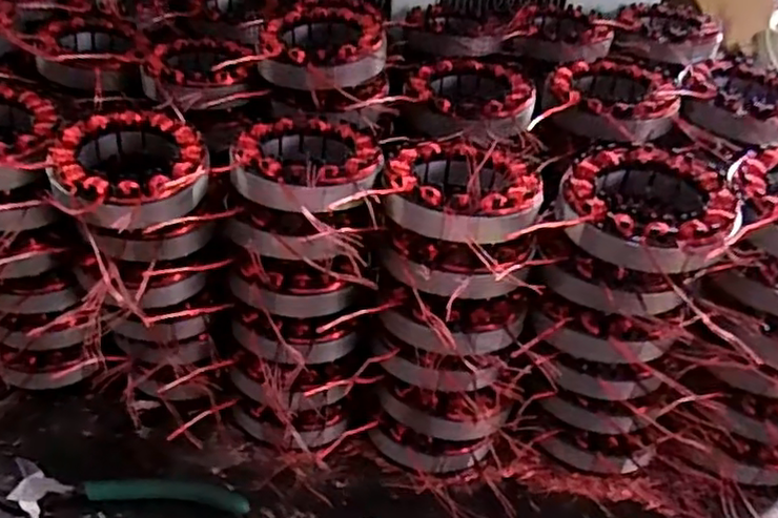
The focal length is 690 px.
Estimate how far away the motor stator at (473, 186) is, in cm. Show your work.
Opposite edges: (383, 185), (544, 197)
True size ≈ 9.0 cm
Apparent size = √((544 − 383)² + (197 − 185)²) = 161 px
Distance = focal length × true size / apparent size = 690 × 9.0 / 161 = 38.6 cm
